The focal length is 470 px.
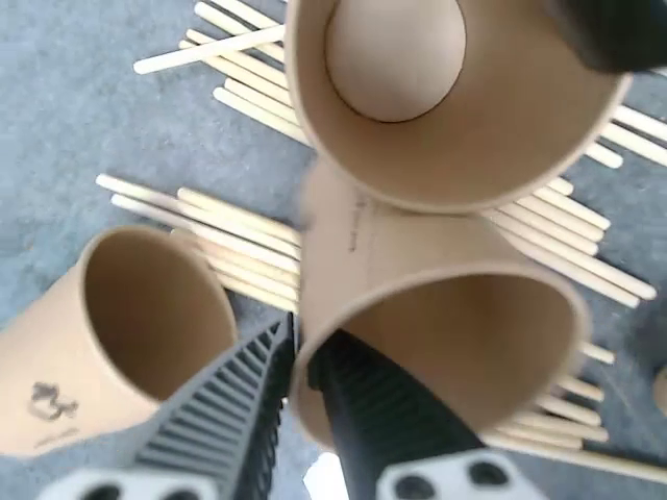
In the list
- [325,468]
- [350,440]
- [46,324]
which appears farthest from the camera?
[325,468]

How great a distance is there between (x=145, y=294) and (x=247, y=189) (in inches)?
2.45

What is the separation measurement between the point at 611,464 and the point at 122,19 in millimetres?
283

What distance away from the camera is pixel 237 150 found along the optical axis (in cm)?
21.0

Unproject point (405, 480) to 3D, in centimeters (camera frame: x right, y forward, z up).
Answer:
(1.2, 7.4, -3.6)

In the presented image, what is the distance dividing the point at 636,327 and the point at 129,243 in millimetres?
200

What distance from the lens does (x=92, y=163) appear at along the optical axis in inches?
8.68

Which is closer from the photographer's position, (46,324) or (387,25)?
(46,324)

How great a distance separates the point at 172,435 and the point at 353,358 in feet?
0.14

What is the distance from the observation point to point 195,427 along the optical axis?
88 mm

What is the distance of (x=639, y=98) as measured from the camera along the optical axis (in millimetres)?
184

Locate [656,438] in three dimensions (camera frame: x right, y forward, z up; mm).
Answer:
(131, 190, -76)

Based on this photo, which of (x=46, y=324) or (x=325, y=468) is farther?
(x=325, y=468)

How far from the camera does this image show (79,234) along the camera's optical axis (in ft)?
0.73

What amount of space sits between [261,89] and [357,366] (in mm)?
141

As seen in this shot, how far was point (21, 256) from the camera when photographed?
0.23m

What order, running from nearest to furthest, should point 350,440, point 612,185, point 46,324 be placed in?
1. point 350,440
2. point 46,324
3. point 612,185

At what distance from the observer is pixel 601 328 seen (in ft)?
0.62

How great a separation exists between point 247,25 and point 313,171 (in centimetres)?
7.0

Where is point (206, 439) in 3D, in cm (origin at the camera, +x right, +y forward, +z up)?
(-2.3, 8.6, -3.4)

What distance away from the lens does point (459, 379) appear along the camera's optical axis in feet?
0.49

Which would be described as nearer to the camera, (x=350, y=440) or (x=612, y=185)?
(x=350, y=440)

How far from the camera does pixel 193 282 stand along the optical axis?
20.2 centimetres
